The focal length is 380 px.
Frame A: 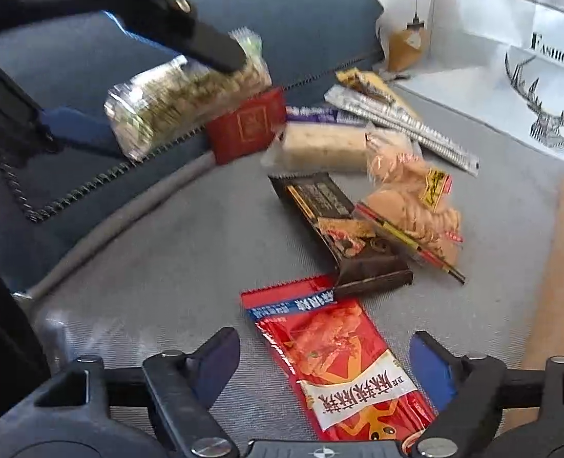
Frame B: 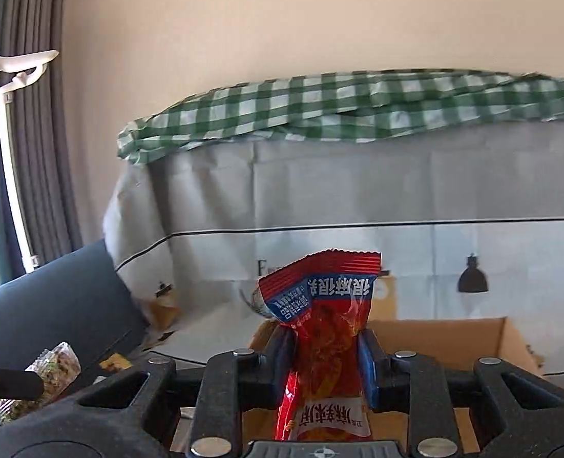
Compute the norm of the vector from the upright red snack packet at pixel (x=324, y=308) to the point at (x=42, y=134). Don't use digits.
one thousand one hundred thirty-six millimetres
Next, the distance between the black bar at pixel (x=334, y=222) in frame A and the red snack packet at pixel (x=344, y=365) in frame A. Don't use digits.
ninety-six millimetres
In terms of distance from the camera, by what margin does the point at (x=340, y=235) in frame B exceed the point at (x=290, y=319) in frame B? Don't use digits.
five hundred forty-seven millimetres
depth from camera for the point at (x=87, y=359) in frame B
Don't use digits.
five hundred twenty-five millimetres
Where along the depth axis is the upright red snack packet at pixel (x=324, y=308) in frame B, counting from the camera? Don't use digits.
one hundred twenty-eight millimetres
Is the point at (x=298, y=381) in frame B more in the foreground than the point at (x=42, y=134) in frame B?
yes
